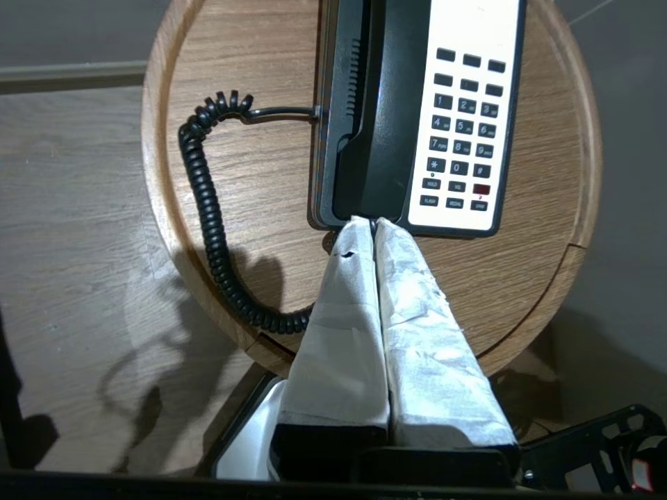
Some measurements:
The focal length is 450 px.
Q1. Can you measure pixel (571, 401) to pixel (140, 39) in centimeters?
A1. 121.4 cm

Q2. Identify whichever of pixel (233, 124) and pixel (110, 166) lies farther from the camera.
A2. pixel (110, 166)

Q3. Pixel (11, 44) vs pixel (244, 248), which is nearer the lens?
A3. pixel (244, 248)

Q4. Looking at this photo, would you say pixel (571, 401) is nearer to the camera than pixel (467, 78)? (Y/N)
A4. N

